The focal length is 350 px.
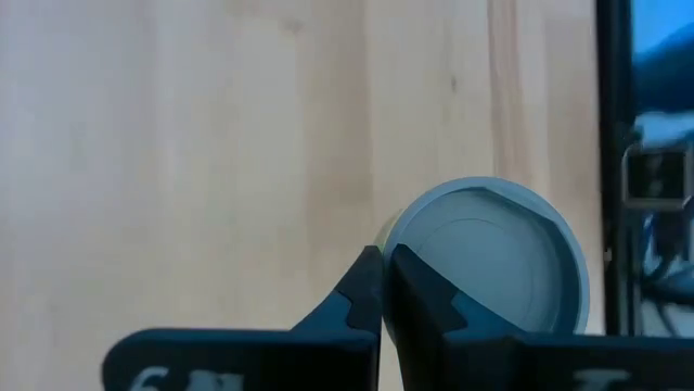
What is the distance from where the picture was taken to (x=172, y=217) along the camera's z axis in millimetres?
230

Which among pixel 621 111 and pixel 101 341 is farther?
pixel 621 111

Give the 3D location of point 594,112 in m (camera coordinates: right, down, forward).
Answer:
(0.194, -0.069, 0.275)

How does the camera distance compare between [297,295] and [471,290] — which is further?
[297,295]

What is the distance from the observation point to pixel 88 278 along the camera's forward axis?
0.22 meters

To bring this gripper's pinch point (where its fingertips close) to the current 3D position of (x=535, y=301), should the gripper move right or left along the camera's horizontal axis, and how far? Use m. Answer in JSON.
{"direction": "right", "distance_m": 0.050}

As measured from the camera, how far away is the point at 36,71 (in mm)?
218

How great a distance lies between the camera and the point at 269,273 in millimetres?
239

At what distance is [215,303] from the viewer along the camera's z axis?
0.23 meters

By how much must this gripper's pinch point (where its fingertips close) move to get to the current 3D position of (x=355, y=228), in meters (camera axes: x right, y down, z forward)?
(-0.007, 0.002, 0.138)

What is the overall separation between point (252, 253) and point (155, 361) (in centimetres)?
20.8

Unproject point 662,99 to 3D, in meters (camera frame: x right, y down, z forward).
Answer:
(0.251, -0.080, 0.279)

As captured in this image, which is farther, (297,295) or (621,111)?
(621,111)

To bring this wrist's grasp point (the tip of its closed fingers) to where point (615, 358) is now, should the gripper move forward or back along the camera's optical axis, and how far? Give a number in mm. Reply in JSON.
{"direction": "back", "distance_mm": 75}

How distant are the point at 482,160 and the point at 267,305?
0.19m

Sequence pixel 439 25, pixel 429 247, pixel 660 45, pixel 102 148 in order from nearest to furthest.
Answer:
1. pixel 429 247
2. pixel 102 148
3. pixel 439 25
4. pixel 660 45

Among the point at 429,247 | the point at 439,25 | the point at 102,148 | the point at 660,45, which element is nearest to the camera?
the point at 429,247

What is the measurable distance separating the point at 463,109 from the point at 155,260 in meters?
0.24

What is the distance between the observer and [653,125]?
27.6cm

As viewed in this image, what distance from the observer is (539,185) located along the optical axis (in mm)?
268

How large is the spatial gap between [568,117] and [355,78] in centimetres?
17.0

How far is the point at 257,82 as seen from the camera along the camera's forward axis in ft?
0.78

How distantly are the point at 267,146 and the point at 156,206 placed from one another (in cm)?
8.2

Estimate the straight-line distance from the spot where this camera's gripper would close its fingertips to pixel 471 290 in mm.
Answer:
31

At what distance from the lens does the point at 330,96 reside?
245 mm

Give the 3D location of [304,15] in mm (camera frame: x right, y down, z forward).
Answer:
(-32, -127, 242)

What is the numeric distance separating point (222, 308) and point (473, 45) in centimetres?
26.0
